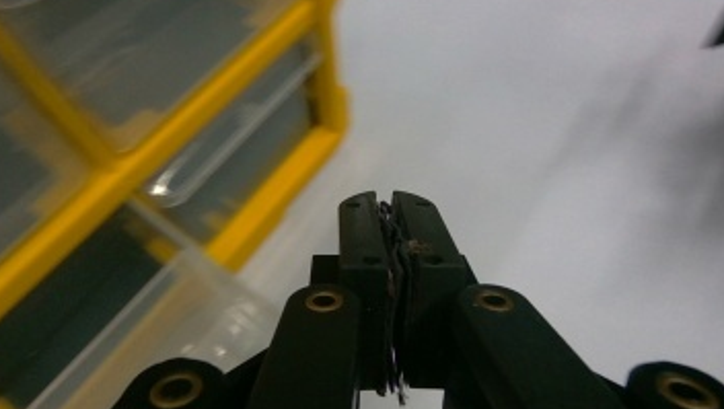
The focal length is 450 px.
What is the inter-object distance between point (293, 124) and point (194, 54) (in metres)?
0.09

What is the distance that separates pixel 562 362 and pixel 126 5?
16.0 cm

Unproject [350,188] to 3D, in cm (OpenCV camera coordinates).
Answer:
(-0.8, -1.1, 30.3)

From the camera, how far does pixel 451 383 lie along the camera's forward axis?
0.08 meters

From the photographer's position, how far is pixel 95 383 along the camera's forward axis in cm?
16.6

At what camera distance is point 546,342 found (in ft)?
0.21

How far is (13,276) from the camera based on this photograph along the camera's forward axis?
149 millimetres

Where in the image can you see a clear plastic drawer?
[163, 329]

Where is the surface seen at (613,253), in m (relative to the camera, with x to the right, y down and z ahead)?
(0.154, 0.031, 0.280)

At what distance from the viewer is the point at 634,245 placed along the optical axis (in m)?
0.28

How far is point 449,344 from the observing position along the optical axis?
8.2 cm

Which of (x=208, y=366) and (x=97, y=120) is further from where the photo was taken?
(x=97, y=120)

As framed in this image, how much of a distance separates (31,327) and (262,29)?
19.2 centimetres

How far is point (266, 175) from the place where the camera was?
0.890 ft

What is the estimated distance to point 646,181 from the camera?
30.4 centimetres

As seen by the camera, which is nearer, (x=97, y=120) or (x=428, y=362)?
(x=428, y=362)

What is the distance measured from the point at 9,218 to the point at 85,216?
0.93 inches

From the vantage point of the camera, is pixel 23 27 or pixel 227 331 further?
pixel 227 331
